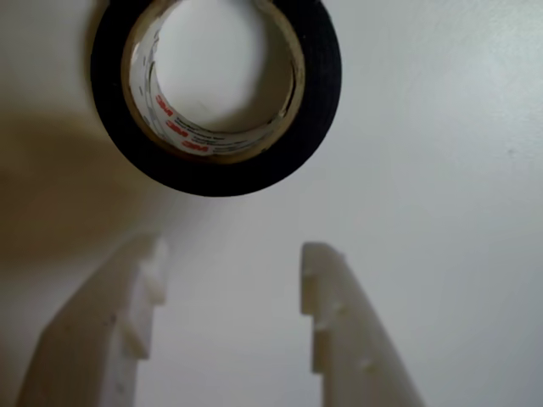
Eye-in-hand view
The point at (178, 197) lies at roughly 14.7 cm from the camera.
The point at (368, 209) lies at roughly 15.3 cm from the camera.
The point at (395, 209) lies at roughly 15.4 cm from the camera.
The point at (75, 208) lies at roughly 14.9 cm from the camera.
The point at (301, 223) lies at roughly 15.3 cm from the camera.
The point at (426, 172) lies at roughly 14.7 cm from the camera.
